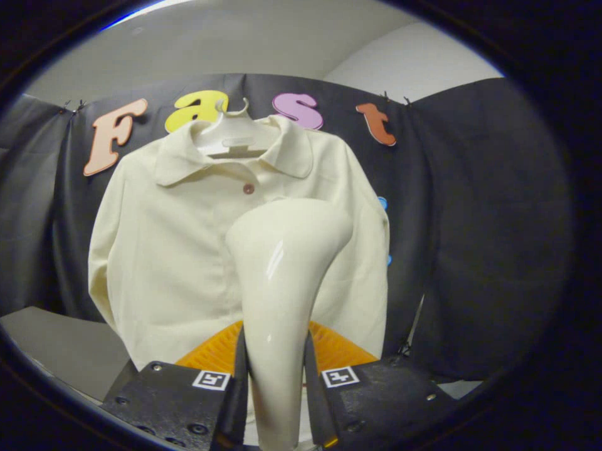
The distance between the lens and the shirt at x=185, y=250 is 7.7 inches.
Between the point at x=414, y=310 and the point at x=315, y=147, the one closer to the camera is the point at x=315, y=147.
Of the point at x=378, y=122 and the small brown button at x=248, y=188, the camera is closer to the small brown button at x=248, y=188.
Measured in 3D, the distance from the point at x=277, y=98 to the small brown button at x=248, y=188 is 24.0 inches.
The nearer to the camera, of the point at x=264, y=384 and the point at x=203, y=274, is the point at x=264, y=384.
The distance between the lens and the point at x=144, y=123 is 17.6 inches.
